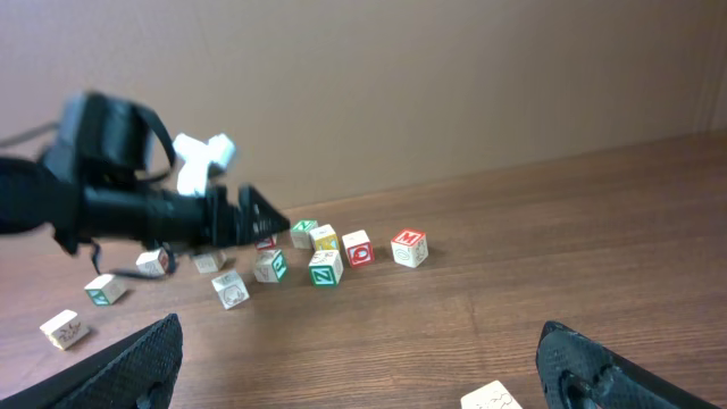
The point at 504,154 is 23 millimetres above the table.
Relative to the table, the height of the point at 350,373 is 0 millimetres.
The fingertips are 189 millimetres off the table.
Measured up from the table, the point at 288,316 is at 0 millimetres.
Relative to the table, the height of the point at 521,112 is 88 millimetres.
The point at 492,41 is 202 millimetres above the table.
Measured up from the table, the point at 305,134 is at 122 millimetres.
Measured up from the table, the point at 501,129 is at 67 millimetres.
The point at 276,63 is 237 millimetres above the table.
